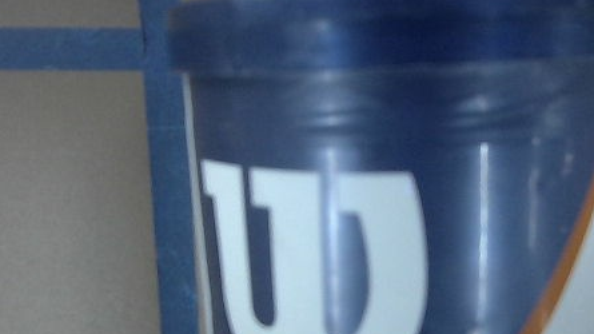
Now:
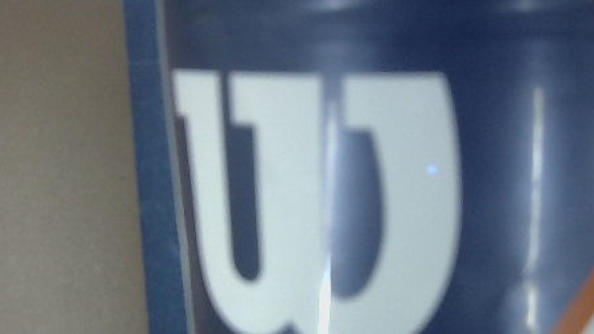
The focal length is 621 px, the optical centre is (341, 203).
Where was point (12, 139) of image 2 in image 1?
[45, 194]
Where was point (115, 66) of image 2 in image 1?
[136, 131]
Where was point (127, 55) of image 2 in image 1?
[147, 122]
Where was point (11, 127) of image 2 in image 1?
[44, 184]
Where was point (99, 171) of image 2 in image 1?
[121, 222]
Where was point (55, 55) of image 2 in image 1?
[84, 122]
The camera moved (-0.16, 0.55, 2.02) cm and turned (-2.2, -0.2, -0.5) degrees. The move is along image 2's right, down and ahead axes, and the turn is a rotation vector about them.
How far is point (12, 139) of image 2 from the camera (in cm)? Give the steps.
Match in image 1: (45, 194)
Lens distortion: small
With the camera's turn undone = (45, 194) rotated by (2.2, 0.2, 0.5) degrees = (47, 168)
Disparity in x = 47 - 12 = 35 px
Pixels from centre = 47 - 341 = -294 px
Depth = (focal length · move right - pixels from centre · move ahead) / disparity = (621 · (-0.16) - (-294) · 2.02) / 35 = (-99.36 - (-593.88)) / 35 = 494.52 / 35 = 14.1 cm
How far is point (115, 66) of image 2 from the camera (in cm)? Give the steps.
Match in image 1: (136, 131)
Lens distortion: small
With the camera's turn undone = (136, 131) rotated by (2.2, 0.2, 0.5) degrees = (138, 105)
Disparity in y = 105 - 66 = 39 px
Pixels from centre = 105 - 203 = -98 px
Depth = (focal length · move down - pixels from centre · move ahead) / disparity = (621 · 0.55 - (-98) · 2.02) / 39 = (341.55 - (-197.96)) / 39 = 539.51 / 39 = 13.8 cm
